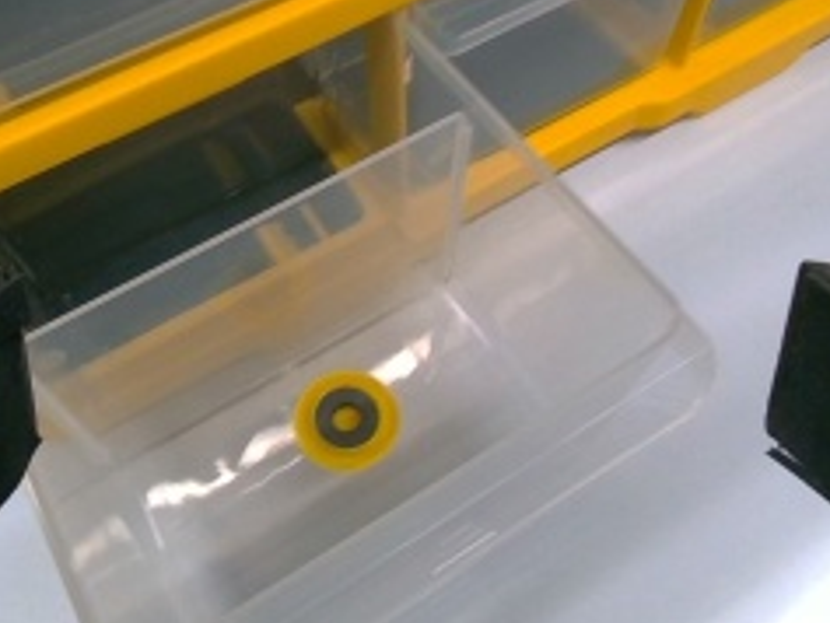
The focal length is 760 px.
Side to side, the width of the small yellow wheel is about 3 centimetres.
